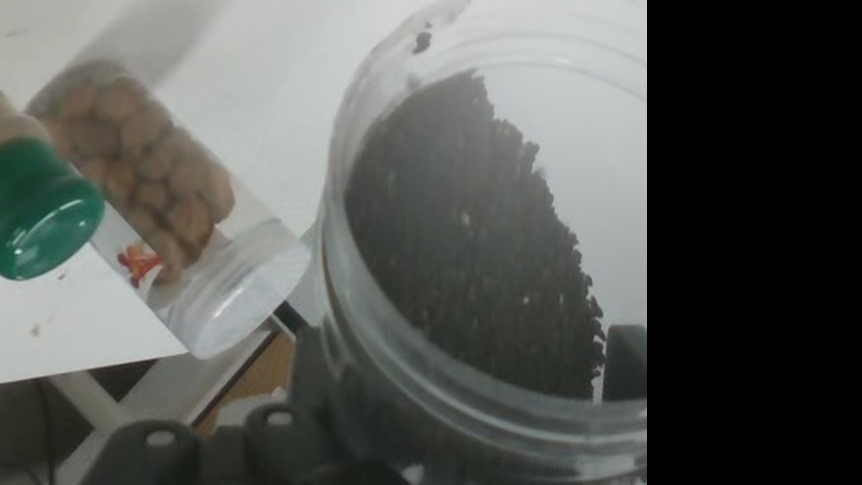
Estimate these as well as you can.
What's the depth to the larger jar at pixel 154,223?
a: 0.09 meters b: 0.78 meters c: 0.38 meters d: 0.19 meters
c
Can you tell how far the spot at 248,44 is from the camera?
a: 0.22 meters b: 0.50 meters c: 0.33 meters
b
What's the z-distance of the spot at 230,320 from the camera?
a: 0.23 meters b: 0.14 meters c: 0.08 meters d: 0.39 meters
d
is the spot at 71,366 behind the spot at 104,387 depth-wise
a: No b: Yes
a
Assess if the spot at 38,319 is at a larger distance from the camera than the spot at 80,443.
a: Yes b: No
b
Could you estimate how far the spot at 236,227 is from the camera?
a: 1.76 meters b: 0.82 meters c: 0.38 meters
c
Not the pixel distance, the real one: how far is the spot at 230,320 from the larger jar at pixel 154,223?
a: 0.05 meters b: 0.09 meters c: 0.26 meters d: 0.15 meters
a
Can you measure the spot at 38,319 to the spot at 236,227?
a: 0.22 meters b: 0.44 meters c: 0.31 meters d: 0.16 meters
a
